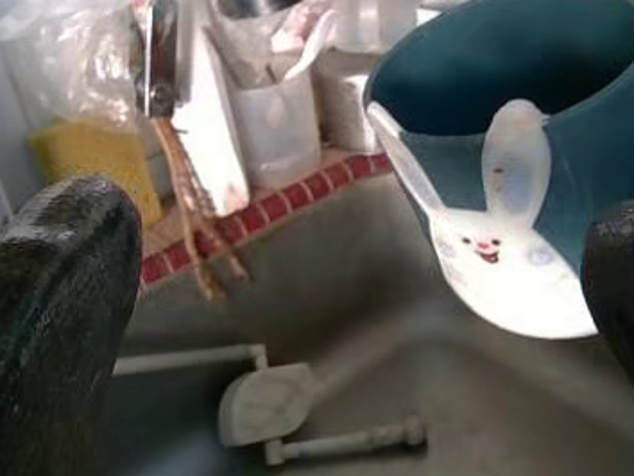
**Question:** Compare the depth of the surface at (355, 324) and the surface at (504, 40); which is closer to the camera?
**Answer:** The surface at (504, 40)

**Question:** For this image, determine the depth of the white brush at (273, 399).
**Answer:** Roughly 527 mm

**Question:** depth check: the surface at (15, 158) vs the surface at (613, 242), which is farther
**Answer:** The surface at (15, 158)

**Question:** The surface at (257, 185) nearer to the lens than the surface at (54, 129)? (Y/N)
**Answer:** N

